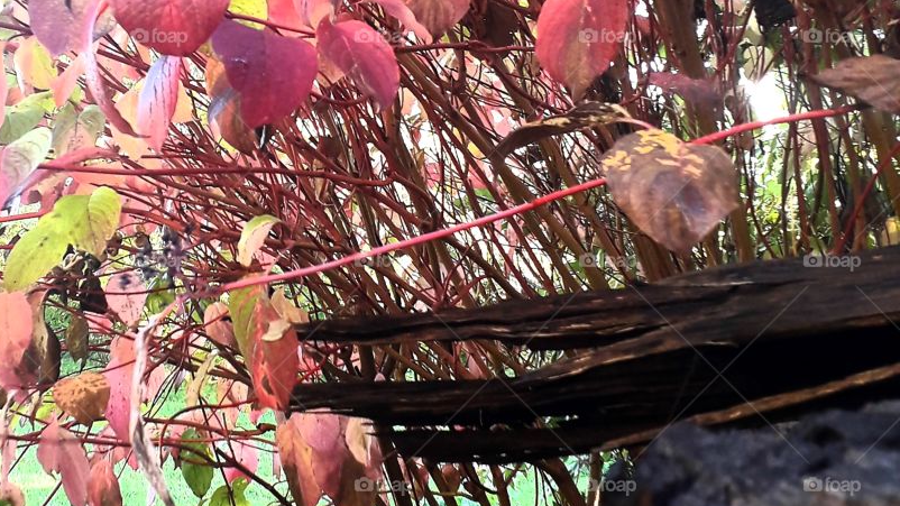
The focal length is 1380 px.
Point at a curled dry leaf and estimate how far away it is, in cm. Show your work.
Location: (671, 187)
Endpoints: (605, 155), (728, 214)
Span in pixels = √((728 - 605)² + (214 - 155)²) = 136 px
Real span ≈ 6.0 cm
Depth = focal length × real span / span in pixels = 1380 × 6.0 / 136 = 60.9 cm
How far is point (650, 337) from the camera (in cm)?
72.3
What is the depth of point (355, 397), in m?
0.85
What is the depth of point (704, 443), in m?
0.59
